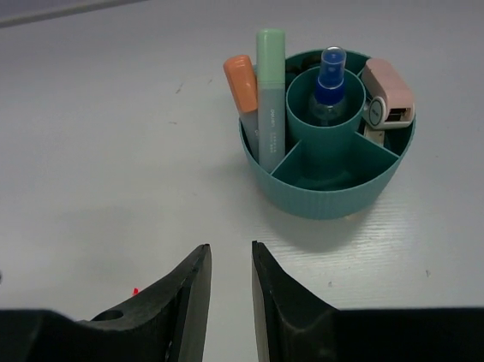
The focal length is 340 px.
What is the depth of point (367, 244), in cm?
33.4
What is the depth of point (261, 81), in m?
0.27
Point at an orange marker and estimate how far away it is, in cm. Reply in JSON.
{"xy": [237, 68], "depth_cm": 27.5}
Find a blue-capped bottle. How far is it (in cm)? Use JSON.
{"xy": [327, 109], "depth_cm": 26.7}
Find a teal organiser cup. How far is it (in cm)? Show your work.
Location: (332, 171)
Edges: (287, 86), (373, 201)
Size in pixels = √((373 - 287)² + (201 - 86)²) = 144 px
Physical size ≈ 12.7 cm
Distance = focal length · physical size / size in pixels = 340 · 12.7 / 144 = 30.0 cm
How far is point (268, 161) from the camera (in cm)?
29.4
